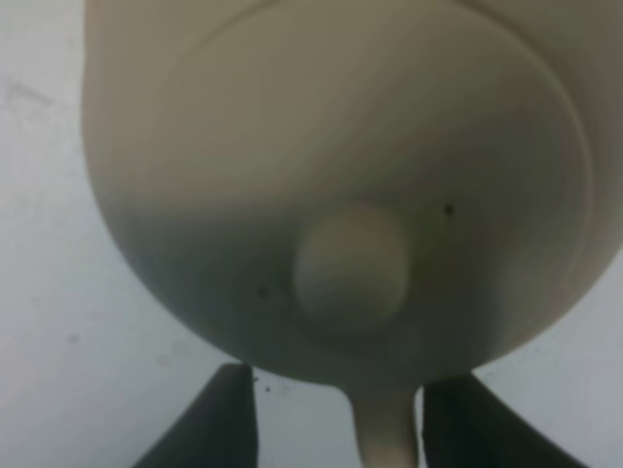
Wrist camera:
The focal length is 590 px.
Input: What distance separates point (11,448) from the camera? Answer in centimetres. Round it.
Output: 22 centimetres
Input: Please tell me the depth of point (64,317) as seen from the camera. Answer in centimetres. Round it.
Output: 18 centimetres
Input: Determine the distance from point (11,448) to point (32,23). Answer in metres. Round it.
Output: 0.15 metres
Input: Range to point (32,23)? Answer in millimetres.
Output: 136 millimetres
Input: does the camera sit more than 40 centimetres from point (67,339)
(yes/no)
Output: no
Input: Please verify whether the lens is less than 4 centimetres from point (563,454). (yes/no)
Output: no
